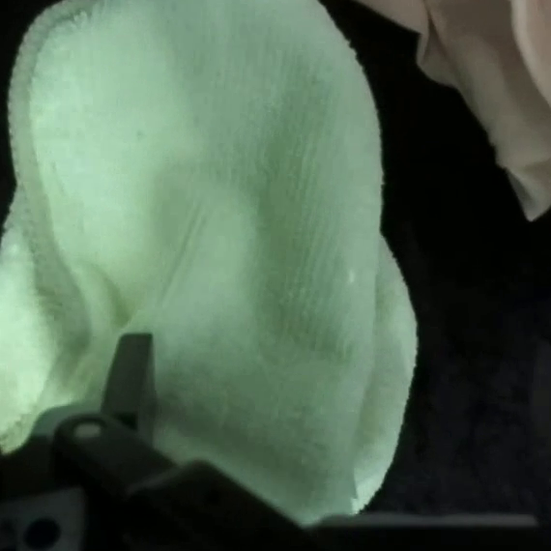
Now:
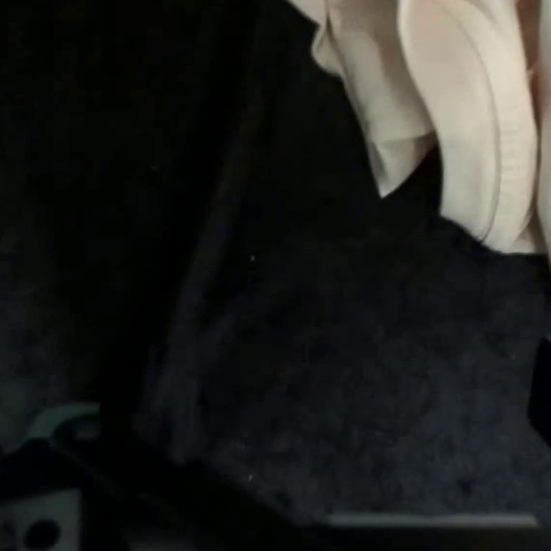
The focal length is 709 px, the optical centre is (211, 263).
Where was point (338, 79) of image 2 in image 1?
[455, 91]
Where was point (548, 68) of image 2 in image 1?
out of view
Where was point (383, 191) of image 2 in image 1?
[530, 215]
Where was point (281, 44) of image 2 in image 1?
[378, 63]
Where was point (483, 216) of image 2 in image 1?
out of view
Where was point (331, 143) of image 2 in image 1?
[454, 167]
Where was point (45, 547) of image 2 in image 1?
on the gripper
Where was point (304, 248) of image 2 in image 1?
[435, 295]
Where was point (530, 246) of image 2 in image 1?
out of view
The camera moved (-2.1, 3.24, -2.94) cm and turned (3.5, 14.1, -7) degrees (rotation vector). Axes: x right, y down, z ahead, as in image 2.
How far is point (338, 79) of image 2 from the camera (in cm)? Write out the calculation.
Match in image 1: (455, 91)
Lens distortion: small
Without the rotation = (455, 91) rotated by (-3.5, -14.1, 7) degrees = (285, 163)
Shift in y = 163 - 79 = 84 px
Pixels from centre = 163 - 263 = -100 px
Depth = (focal length × move down - pixels from centre × move ahead) / shift = (709 × 3.24 - (-100) × (-2.94)) / 84 = (2297.16 - 294) / 84 = 2003.16 / 84 = 23.8 cm
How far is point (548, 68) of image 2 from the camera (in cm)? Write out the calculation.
Match in image 1: out of view, so can't triangulate
Estimated depth ≈ 19.5 cm
